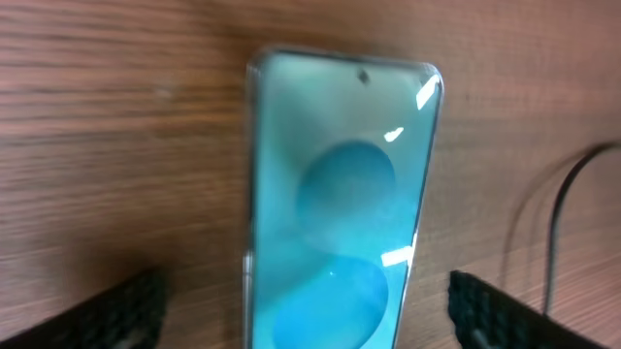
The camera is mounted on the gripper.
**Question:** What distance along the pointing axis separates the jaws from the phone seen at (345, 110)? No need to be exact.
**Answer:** 3 cm

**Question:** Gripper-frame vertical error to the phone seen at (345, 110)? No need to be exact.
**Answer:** 5 cm up

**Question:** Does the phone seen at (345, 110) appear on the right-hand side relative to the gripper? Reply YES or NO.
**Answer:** YES

